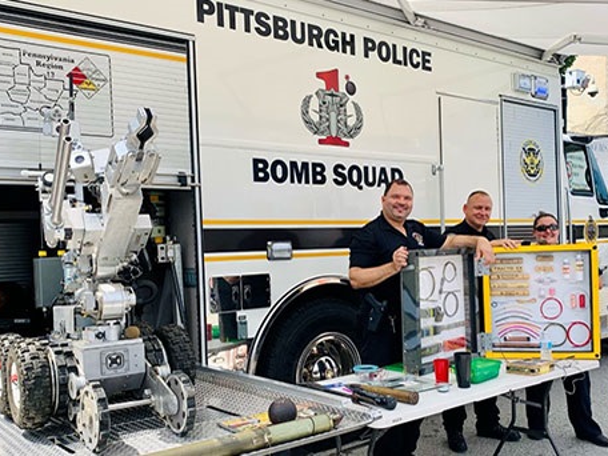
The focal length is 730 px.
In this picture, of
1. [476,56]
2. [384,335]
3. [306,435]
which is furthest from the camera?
[476,56]

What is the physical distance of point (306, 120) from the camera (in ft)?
16.5

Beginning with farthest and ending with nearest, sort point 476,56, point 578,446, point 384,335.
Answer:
point 476,56, point 578,446, point 384,335

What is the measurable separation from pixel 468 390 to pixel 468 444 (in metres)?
1.95

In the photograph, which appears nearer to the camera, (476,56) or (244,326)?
(244,326)

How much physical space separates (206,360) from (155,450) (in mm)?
1672

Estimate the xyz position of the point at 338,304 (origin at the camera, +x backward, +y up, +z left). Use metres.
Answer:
(-5.25, -0.55, -0.24)

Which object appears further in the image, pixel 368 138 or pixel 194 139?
pixel 368 138

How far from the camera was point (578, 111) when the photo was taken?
24677 millimetres

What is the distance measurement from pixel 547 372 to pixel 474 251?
79 centimetres

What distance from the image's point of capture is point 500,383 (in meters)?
3.72

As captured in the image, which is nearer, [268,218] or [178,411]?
[178,411]

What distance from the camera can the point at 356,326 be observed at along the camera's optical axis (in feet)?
17.4

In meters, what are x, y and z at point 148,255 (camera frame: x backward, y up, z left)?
(-4.63, -0.17, 0.97)

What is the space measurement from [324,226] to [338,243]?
17cm

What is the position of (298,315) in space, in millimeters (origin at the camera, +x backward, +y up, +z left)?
(-4995, -594, 40)

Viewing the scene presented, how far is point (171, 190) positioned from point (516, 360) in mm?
2271

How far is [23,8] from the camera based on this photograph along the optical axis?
12.5ft

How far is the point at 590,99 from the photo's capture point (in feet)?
80.0

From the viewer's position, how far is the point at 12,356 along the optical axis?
310 cm

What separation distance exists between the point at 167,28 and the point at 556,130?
4222mm

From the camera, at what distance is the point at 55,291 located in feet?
13.9

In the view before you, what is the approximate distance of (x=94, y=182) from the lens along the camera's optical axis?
3.28 m
